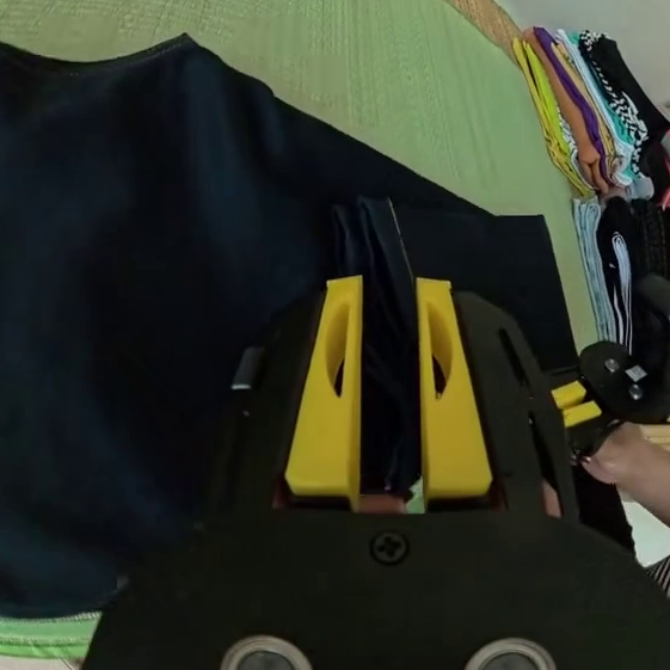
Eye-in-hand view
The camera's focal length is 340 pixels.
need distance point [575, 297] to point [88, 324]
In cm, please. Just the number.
77.8
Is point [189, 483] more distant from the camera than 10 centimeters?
Yes.
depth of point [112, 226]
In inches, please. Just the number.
5.8
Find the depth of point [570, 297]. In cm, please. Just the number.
56.9
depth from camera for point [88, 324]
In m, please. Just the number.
0.138
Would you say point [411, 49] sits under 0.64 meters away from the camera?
Yes.
